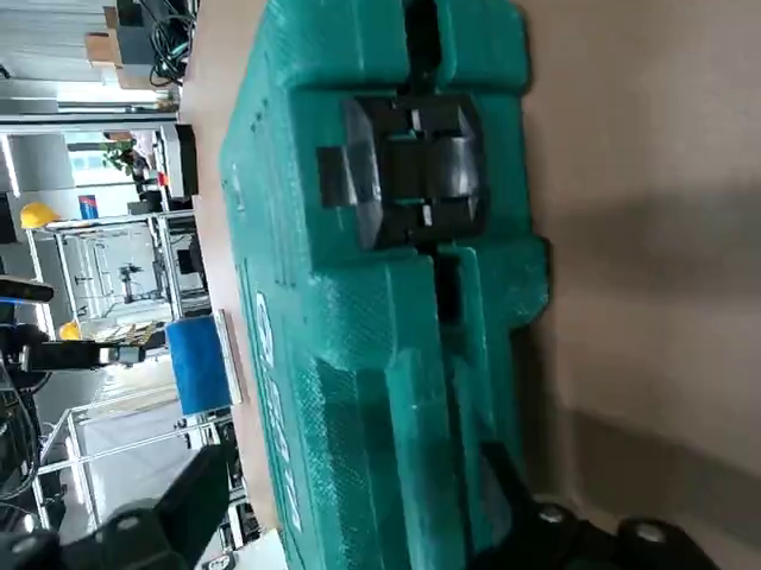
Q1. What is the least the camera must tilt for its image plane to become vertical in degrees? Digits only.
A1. 25

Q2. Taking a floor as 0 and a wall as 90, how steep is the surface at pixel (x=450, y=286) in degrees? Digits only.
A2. 18

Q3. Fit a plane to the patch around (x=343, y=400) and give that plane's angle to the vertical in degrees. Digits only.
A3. 19

